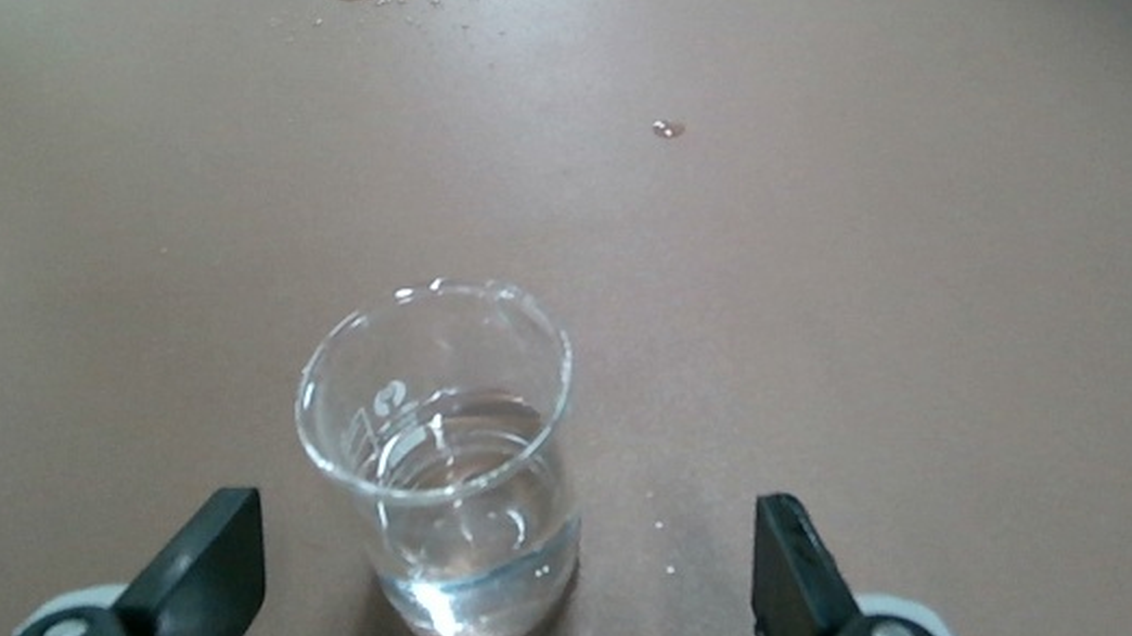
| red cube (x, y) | not found |
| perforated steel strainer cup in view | no |
| cup pixel | (x=445, y=465) |
